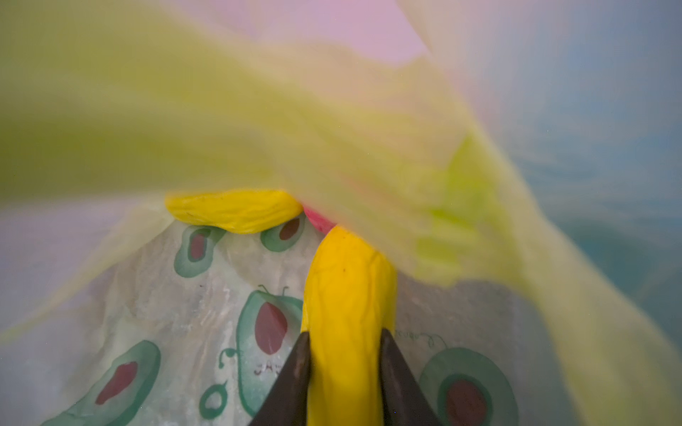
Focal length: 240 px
Can you tell how far pixel (298, 370) is from the camera?
Answer:
Roughly 0.070 meters
So how far away from us is pixel (433, 336) in this picture?
Answer:
Roughly 0.133 meters
Between pixel (361, 348) and pixel (289, 301), how much farther out is the latter?
Answer:
Roughly 0.081 meters
